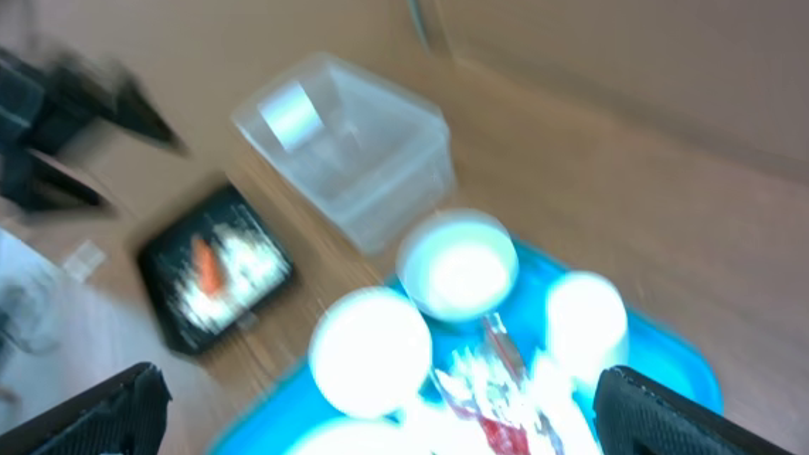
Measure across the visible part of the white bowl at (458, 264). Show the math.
Actual size ~ 12.4 cm
Edge pixels: (406, 291), (510, 239)
Size in pixels = sqrt((510 - 406)**2 + (291 - 239)**2) = 116 px
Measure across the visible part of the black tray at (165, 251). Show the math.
Actual size ~ 18.1 cm
Edge pixels: (154, 310), (265, 231)
Size in pixels = sqrt((265 - 154)**2 + (310 - 231)**2) = 136 px
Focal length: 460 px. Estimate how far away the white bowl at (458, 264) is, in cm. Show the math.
Depth = focal length * actual size / size in pixels = 460 * 12.4 / 116 = 49.2 cm
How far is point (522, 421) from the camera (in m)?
0.355
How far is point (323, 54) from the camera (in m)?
0.836
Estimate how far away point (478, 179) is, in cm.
59.8
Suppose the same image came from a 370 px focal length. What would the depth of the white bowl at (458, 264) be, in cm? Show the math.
Depth = focal length * actual size / size in pixels = 370 * 12.4 / 116 = 39.6 cm
